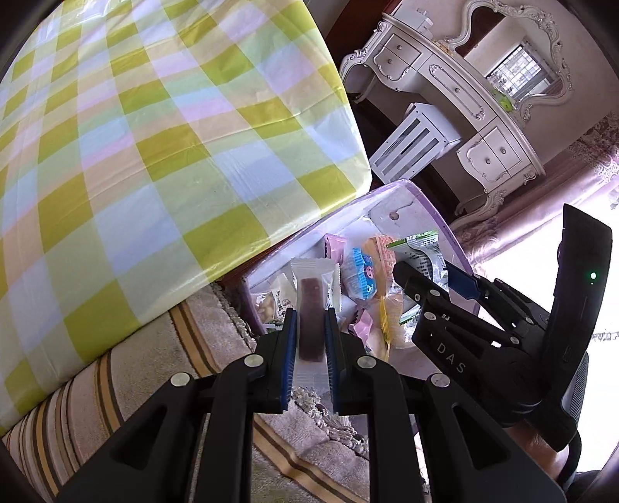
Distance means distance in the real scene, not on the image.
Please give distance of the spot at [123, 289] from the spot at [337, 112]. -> About 26.4 cm, straight-line.
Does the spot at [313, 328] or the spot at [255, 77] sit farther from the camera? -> The spot at [255, 77] is further.
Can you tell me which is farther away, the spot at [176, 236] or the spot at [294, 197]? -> The spot at [294, 197] is further.
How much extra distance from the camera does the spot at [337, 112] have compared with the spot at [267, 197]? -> Estimated 4.3 cm.
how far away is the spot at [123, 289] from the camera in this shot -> Close to 11.9 cm.
